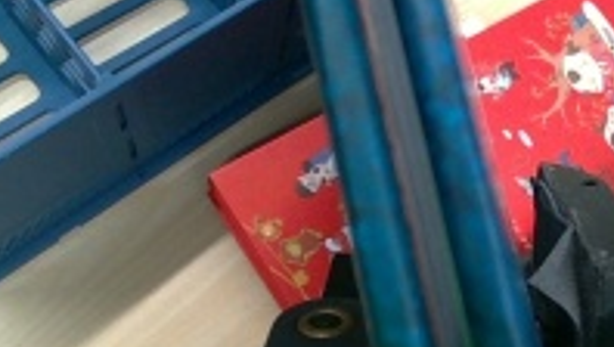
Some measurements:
Q1. Compute the depth of the spot at (x=196, y=106) in camera coordinates. In centimeters, please.
A1. 31.4 centimeters

Q2. From where this photo was taken, how far away is the spot at (x=113, y=314)? In centimeters, please.
A2. 31.4 centimeters

Q3. From this vantage point, how far off is the spot at (x=293, y=29)? In centimeters, please.
A3. 31.3 centimeters

Q4. How far is the spot at (x=175, y=171) from me, looking through this camera? In centimeters, please.
A4. 33.7 centimeters

Q5. Depth estimate for the spot at (x=609, y=125), please. In centimeters, please.
A5. 33.4 centimeters

Q6. I want to know how far the spot at (x=17, y=23) is from the camera. In centimeters, please.
A6. 34.0 centimeters

Q7. Estimate the distance from the camera to the spot at (x=200, y=144). In centimeters, please.
A7. 33.9 centimeters

